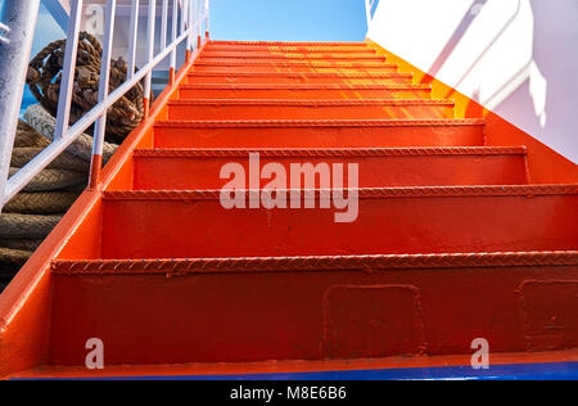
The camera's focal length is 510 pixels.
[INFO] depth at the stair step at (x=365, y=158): 1.26 metres
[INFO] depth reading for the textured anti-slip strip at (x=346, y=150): 1.26 metres
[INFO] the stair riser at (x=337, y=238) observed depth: 1.06 metres
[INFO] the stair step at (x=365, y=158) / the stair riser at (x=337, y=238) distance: 0.29 metres
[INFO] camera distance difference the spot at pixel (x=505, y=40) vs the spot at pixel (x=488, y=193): 0.39 metres
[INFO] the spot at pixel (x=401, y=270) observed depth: 0.86 metres
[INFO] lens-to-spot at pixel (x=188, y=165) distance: 1.25 metres
